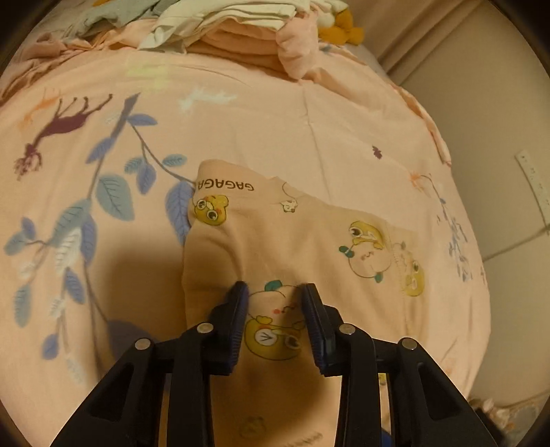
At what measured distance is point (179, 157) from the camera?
0.467 ft

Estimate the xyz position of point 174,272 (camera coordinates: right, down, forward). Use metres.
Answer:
(-0.057, 0.021, 0.110)

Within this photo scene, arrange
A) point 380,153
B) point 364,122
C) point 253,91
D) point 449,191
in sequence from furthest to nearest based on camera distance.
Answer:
point 449,191 > point 364,122 > point 380,153 > point 253,91

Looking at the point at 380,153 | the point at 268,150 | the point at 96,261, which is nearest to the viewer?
the point at 96,261

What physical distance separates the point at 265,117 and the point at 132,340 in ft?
0.761

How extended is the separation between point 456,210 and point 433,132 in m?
0.268

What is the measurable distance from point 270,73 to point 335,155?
0.179 meters

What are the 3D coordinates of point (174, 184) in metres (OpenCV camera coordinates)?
(-0.070, -0.035, 0.133)

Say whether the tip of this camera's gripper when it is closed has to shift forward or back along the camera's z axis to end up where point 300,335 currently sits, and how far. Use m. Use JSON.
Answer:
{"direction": "back", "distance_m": 0.031}

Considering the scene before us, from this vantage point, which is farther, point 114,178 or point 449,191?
point 449,191

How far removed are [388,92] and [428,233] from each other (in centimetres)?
39.0

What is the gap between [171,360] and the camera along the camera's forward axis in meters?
0.064

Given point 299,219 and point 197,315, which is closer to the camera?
point 197,315

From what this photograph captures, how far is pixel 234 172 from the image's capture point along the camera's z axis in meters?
0.125

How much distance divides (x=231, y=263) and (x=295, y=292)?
0.038m

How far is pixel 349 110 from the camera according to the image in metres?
0.323

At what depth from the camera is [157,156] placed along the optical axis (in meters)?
0.135

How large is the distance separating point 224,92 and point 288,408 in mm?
291

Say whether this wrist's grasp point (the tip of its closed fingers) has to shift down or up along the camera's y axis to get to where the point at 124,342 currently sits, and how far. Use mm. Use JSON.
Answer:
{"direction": "down", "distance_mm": 23}

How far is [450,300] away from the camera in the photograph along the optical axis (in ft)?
0.794

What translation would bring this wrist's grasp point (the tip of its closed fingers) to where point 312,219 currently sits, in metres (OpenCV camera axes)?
(0.025, -0.046, 0.008)

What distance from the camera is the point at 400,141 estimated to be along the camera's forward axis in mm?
381

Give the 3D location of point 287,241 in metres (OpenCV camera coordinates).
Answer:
(0.008, 0.003, 0.124)

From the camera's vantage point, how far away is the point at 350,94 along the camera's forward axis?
0.348m

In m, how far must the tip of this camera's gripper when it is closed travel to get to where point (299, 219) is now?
0.048

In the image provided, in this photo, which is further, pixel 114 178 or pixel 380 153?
pixel 380 153

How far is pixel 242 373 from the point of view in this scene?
0.087m
